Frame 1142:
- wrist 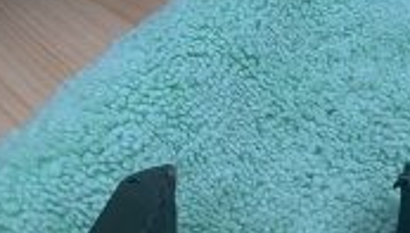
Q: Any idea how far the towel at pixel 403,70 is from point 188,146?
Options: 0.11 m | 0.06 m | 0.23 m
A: 0.06 m
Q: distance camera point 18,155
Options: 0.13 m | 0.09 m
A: 0.13 m
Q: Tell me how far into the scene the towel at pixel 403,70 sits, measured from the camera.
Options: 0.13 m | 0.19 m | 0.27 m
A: 0.13 m
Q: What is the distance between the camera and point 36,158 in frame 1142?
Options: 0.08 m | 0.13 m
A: 0.13 m
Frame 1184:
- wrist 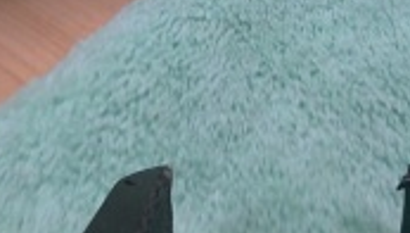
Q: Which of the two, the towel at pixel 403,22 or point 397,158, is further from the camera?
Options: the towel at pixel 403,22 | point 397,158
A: the towel at pixel 403,22
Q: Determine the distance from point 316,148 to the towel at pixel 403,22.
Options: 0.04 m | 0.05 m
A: 0.05 m
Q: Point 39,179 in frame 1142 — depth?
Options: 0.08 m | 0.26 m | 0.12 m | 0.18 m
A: 0.12 m
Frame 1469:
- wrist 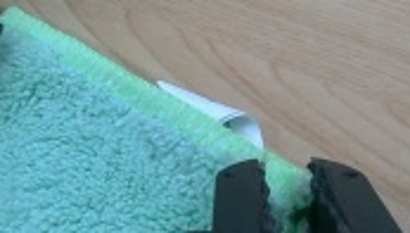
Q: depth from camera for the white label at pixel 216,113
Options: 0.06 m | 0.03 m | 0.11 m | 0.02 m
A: 0.11 m
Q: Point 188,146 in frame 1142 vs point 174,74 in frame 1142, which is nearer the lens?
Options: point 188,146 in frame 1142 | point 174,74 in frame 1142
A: point 188,146 in frame 1142
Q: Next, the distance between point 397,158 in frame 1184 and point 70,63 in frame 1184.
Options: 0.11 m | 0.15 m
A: 0.11 m
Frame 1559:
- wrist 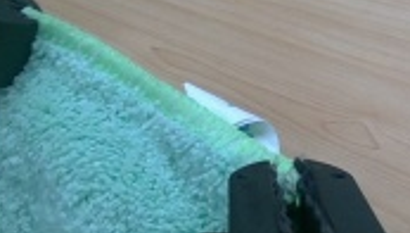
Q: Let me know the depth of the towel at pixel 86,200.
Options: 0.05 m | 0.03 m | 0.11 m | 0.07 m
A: 0.11 m
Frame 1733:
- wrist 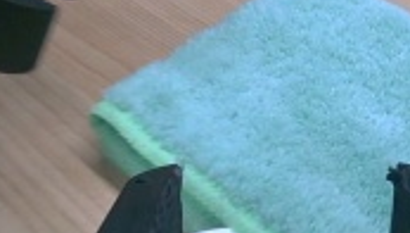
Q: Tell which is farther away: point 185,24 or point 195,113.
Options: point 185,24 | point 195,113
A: point 185,24
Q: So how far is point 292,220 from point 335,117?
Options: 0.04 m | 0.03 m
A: 0.04 m
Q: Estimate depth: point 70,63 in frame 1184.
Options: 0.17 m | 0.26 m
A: 0.17 m
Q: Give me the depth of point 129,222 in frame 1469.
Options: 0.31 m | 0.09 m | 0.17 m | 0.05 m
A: 0.09 m
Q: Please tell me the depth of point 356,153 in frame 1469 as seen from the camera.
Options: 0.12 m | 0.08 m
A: 0.12 m
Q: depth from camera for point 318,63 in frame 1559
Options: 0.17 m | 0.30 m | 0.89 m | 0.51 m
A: 0.30 m
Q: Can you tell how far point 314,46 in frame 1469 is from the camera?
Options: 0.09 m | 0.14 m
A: 0.14 m
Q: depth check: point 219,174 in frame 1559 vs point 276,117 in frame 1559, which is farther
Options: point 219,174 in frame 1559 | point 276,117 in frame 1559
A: point 276,117 in frame 1559
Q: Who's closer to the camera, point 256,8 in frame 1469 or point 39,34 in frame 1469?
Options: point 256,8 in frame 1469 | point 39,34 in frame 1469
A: point 39,34 in frame 1469
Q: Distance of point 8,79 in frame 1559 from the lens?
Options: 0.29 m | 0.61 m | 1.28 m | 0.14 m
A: 0.14 m
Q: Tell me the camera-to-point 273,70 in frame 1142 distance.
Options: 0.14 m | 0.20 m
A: 0.14 m
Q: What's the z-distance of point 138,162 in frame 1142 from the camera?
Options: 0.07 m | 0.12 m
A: 0.12 m
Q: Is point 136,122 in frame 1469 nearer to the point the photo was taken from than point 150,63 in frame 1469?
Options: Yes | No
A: Yes
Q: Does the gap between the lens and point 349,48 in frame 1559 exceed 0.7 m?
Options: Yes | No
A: No
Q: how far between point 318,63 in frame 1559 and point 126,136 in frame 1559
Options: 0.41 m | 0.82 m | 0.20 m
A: 0.20 m
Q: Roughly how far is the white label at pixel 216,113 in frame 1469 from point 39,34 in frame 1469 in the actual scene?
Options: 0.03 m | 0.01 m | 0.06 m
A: 0.06 m
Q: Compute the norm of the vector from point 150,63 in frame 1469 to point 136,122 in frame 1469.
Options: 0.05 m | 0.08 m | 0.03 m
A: 0.05 m
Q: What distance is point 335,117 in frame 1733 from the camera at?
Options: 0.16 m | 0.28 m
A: 0.16 m
